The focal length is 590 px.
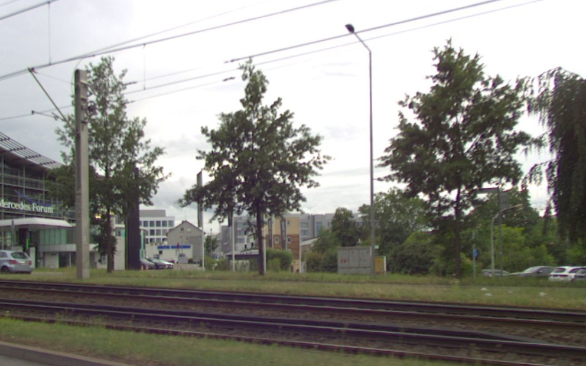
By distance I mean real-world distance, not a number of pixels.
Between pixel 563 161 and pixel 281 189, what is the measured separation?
12406 mm

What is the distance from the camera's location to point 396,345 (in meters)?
9.55

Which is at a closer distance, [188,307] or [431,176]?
[188,307]

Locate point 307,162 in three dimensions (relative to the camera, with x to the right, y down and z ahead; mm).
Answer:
(665, -1042, 31300)

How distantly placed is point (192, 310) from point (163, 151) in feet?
83.3

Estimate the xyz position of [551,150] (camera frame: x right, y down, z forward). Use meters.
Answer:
(11.71, -1.36, 28.92)

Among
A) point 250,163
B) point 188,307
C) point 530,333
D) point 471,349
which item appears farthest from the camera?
point 250,163

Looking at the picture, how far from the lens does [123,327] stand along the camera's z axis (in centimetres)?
1054

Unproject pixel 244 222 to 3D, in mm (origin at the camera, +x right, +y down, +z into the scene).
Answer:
(-2682, 2106, 32296)

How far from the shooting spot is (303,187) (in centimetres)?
3091

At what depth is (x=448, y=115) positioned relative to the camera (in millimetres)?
26945

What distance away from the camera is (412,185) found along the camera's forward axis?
26.7 m

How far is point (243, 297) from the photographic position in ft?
49.4

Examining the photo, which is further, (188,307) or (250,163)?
(250,163)

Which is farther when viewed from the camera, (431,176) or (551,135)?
(551,135)

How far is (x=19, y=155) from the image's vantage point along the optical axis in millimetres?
74558

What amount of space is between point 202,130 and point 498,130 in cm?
1532

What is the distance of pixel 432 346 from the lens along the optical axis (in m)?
9.40

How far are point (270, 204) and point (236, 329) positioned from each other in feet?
70.7

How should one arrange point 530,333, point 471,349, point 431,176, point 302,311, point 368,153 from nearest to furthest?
point 471,349
point 530,333
point 302,311
point 431,176
point 368,153

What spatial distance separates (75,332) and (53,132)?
27307mm

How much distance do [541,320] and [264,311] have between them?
213 inches

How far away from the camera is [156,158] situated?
36.6 meters
